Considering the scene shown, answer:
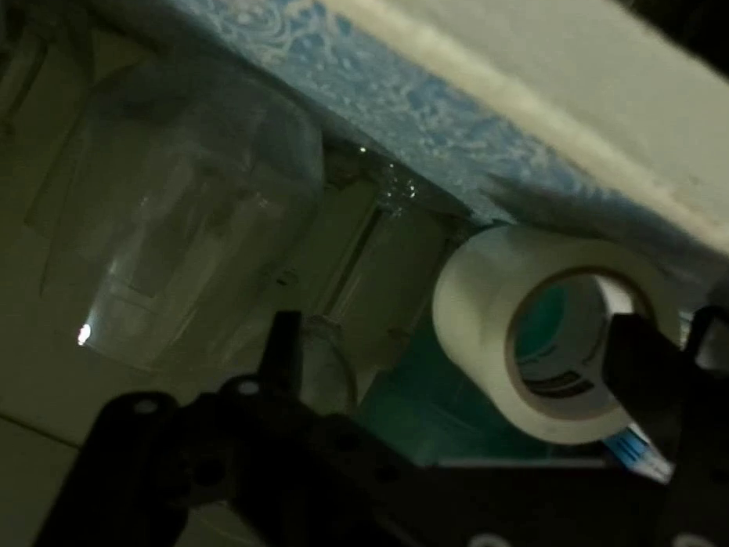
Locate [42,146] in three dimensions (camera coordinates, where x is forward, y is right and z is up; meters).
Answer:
(0.324, -0.186, 0.073)

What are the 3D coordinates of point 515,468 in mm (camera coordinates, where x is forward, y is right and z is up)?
(97, 25, -33)

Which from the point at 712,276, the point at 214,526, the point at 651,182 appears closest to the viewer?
the point at 651,182

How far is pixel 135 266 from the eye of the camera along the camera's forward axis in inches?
7.67

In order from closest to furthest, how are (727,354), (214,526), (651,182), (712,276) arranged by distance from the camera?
(651,182)
(712,276)
(727,354)
(214,526)

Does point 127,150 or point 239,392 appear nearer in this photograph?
point 239,392

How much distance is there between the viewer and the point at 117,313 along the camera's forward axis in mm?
192

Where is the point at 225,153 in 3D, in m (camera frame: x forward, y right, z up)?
(0.199, -0.049, 0.042)

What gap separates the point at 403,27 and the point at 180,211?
13.1 cm

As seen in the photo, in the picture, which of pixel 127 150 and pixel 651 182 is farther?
pixel 127 150

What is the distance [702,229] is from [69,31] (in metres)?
0.313

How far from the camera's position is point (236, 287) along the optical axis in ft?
0.699

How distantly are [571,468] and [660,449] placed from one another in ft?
0.173

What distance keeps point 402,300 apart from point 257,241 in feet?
0.534

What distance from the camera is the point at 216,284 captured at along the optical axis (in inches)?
8.15

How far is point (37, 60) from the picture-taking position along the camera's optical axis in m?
0.309

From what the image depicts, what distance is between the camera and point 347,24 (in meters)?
0.097

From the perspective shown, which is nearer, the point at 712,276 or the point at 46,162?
the point at 712,276

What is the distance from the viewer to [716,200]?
10.1cm

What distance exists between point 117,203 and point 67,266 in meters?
0.028

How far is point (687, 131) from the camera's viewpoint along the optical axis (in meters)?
0.096

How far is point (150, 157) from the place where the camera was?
0.196 metres

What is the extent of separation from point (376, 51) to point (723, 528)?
3.50 inches
